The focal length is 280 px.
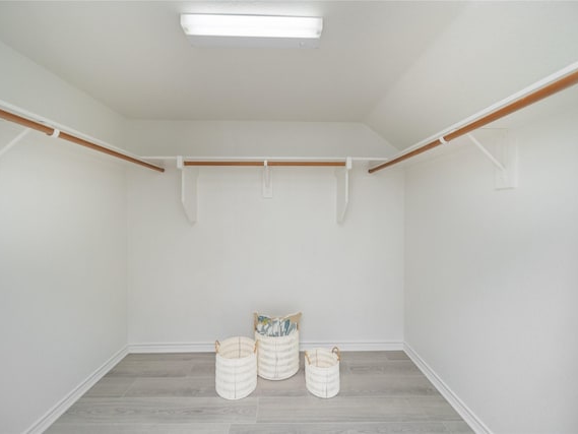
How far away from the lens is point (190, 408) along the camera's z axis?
5.78 feet

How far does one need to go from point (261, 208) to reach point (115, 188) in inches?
46.6

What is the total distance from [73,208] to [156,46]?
1157 millimetres

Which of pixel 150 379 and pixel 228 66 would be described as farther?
pixel 150 379

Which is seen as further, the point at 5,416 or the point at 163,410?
the point at 163,410

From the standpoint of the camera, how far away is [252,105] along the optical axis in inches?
83.3

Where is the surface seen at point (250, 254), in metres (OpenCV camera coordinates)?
(-0.34, 0.33, 2.50)

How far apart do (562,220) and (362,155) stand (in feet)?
5.15

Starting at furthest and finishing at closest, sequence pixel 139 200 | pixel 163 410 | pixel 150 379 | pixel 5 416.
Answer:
1. pixel 139 200
2. pixel 150 379
3. pixel 163 410
4. pixel 5 416

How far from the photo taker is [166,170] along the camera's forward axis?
96.1 inches

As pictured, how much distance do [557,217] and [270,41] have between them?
1.41 m

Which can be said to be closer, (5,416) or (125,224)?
(5,416)

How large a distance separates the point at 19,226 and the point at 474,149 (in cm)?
249

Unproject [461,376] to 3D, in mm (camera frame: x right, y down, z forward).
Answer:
(1052, 973, 1729)

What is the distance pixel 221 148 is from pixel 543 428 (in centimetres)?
258

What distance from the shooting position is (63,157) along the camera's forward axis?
173 centimetres

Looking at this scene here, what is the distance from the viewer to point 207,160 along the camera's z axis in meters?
2.11

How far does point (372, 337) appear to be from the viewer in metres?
2.55

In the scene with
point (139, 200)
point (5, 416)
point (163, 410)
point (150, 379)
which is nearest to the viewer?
point (5, 416)

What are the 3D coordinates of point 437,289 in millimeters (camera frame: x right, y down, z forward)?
(1052, 512, 2012)

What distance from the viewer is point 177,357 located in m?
2.39

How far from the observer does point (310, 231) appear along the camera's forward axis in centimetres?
251

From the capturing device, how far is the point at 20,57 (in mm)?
1446
